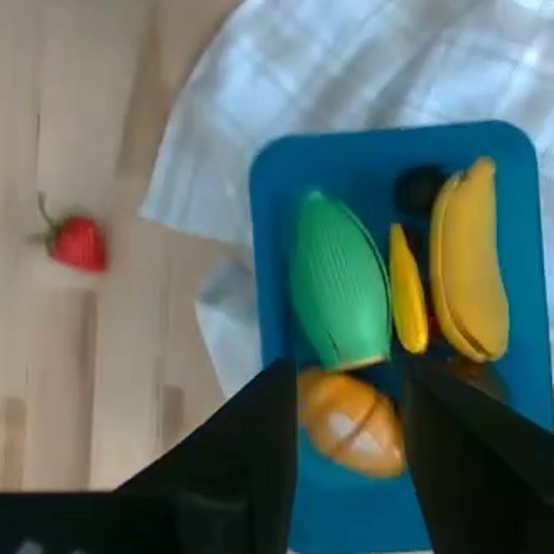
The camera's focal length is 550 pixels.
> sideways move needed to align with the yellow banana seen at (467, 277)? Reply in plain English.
Relative to the jaws, the side-to-side position of the yellow banana seen at (467, 277) is 0.069 metres right.
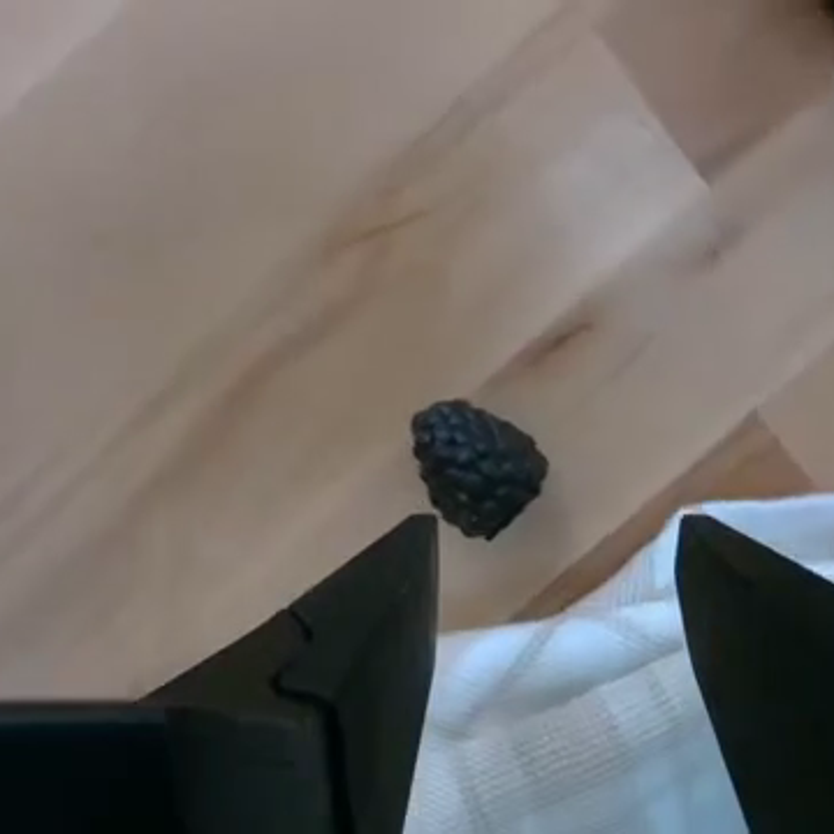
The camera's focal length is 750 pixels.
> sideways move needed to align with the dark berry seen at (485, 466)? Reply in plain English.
Relative to the jaws, the side-to-side position of the dark berry seen at (485, 466) is 0.013 metres left.
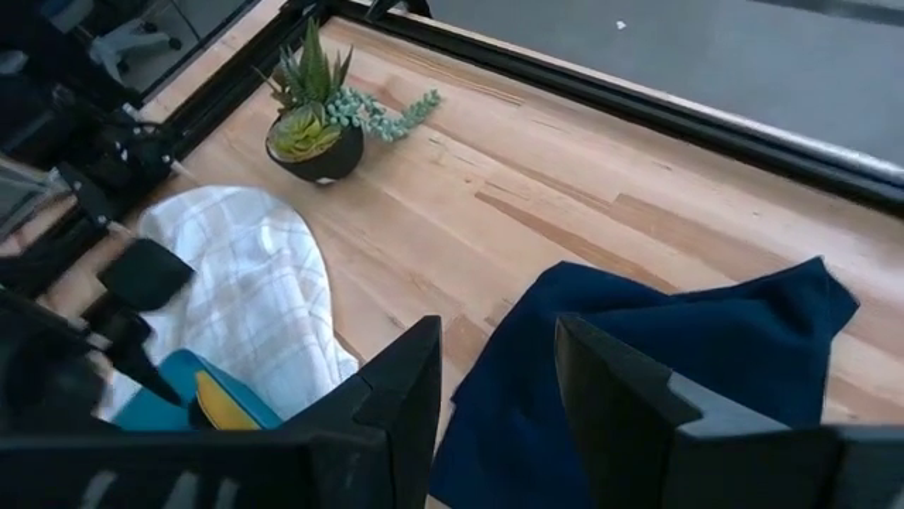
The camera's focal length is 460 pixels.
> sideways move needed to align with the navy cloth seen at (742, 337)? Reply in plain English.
Relative to the jaws, the side-to-side position of the navy cloth seen at (742, 337) is 0.166 metres right.
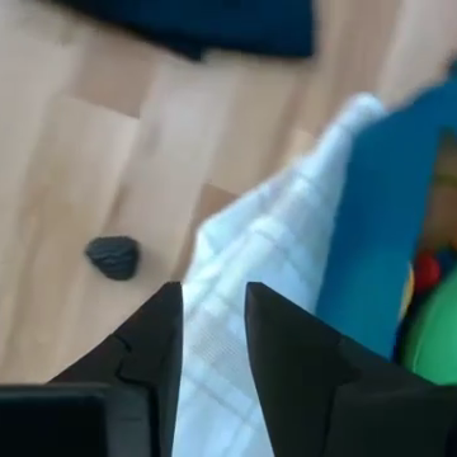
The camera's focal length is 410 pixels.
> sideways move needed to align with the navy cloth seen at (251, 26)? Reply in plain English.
Relative to the jaws, the side-to-side position of the navy cloth seen at (251, 26) is 0.027 metres right.
